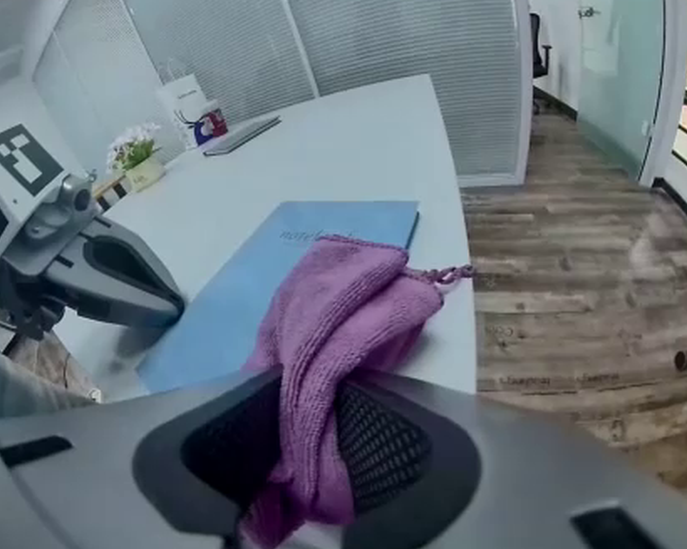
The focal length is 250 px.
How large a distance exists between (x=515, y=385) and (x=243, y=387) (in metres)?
0.93

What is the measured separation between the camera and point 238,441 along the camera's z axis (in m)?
0.07

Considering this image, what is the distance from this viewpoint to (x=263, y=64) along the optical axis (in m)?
1.08

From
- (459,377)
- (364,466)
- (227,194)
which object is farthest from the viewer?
(227,194)

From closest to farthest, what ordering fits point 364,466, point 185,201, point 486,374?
1. point 364,466
2. point 185,201
3. point 486,374

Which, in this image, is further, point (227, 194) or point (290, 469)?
point (227, 194)

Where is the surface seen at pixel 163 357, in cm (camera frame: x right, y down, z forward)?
(-12.9, 6.4, 15.5)

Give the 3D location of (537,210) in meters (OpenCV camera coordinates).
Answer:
(1.060, -0.323, 1.198)

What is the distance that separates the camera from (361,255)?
0.13 meters

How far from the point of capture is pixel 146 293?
15.8 cm

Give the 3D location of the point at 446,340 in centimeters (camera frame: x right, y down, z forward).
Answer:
(5.3, 3.4, 12.8)

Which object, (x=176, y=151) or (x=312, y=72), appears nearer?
(x=312, y=72)

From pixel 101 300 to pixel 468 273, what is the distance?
244 mm

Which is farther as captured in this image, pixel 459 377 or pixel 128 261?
pixel 128 261

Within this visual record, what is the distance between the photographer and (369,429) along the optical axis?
0.283ft

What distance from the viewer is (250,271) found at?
196 mm

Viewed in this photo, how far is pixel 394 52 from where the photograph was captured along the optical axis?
3.159 feet

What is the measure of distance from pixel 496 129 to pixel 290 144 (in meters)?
1.30

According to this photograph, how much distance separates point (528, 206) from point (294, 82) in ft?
4.81

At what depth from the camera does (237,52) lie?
1037 mm

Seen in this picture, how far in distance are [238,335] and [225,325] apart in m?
0.02

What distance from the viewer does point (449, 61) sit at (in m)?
0.94

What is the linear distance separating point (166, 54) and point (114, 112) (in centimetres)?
90.2
